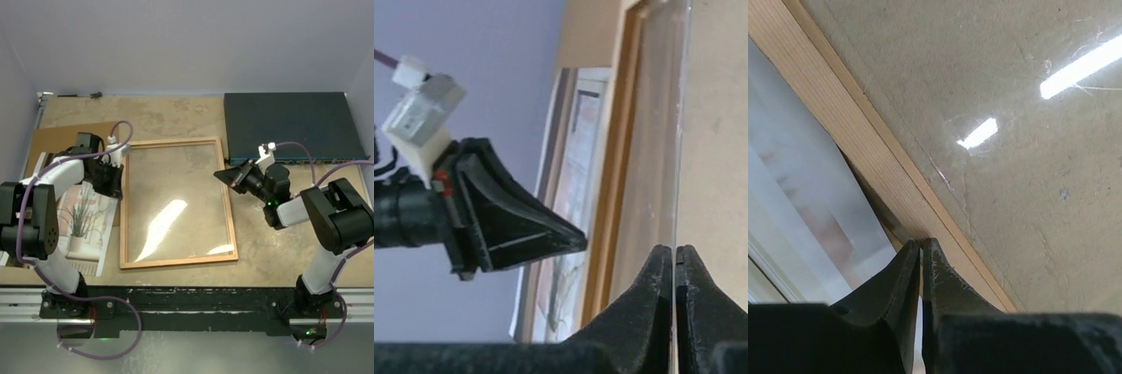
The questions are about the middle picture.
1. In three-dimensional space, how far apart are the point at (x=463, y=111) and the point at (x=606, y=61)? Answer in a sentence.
The real-world distance between the point at (x=463, y=111) and the point at (x=606, y=61) is approximately 31.0 centimeters.
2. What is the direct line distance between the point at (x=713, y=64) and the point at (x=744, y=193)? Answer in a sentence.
The segment joining the point at (x=713, y=64) and the point at (x=744, y=193) has a length of 9.6 centimeters.
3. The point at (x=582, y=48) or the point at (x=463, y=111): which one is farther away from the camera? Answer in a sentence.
Given the point at (x=582, y=48) and the point at (x=463, y=111), the farther one from the lens is the point at (x=463, y=111).
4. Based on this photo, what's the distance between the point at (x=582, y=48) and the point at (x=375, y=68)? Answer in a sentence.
From the point at (x=582, y=48) to the point at (x=375, y=68) it is 29.1 centimeters.
